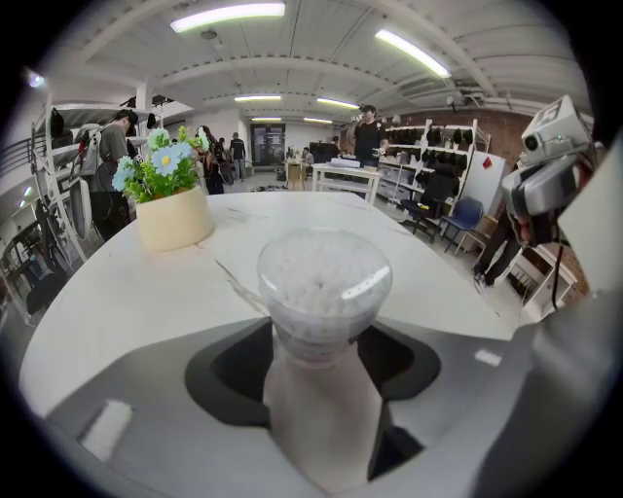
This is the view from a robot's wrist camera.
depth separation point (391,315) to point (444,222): 190 cm.
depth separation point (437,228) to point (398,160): 100 cm.
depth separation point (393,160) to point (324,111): 134 cm.
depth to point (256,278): 14 cm.
